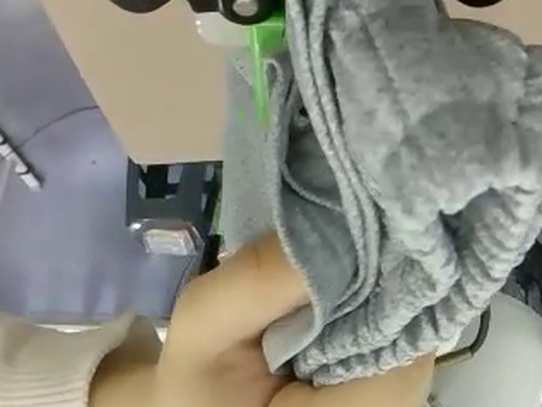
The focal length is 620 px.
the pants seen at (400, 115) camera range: 88 mm
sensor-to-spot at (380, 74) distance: 90 mm
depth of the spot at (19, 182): 2689 mm
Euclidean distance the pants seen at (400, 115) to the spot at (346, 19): 17 mm
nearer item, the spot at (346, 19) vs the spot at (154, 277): the spot at (346, 19)
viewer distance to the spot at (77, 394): 211 mm
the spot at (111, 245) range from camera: 3256 mm
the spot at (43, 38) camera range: 1911 mm
